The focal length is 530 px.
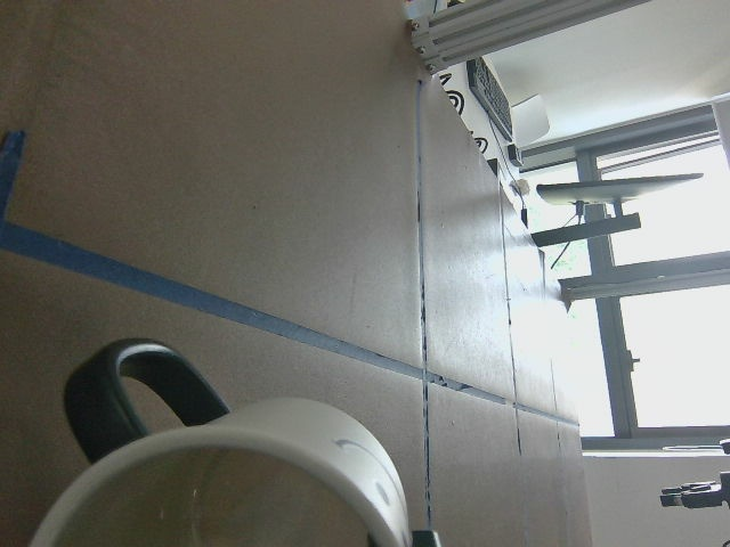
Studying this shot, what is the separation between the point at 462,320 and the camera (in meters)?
0.644

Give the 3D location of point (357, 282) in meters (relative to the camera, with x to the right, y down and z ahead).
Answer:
(-0.006, 0.005, 0.421)

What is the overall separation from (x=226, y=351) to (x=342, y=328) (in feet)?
0.407

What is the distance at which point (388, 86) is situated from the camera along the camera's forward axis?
0.533m

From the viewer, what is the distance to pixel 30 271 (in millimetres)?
194

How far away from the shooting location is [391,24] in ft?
1.861

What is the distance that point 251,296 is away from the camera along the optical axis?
304mm

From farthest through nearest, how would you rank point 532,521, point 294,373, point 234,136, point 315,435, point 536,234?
point 536,234 > point 532,521 > point 294,373 > point 234,136 > point 315,435

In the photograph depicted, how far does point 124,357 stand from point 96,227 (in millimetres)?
82

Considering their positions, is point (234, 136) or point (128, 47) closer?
point (128, 47)

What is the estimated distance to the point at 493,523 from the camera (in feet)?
2.119

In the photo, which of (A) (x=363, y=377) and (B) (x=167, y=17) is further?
(A) (x=363, y=377)

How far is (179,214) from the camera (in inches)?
10.37

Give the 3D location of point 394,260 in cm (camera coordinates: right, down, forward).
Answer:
(2.7, -1.4, 49.0)

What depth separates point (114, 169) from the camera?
23.3cm

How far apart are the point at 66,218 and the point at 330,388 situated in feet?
0.679

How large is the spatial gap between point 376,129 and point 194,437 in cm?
41.6

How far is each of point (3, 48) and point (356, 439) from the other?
7.56 inches

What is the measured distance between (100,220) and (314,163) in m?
0.189

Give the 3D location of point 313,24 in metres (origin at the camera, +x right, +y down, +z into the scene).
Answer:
(-0.041, -0.196, 0.413)

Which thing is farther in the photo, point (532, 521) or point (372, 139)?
point (532, 521)

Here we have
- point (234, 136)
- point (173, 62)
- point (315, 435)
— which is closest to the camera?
point (315, 435)

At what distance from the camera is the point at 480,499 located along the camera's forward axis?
0.615 m
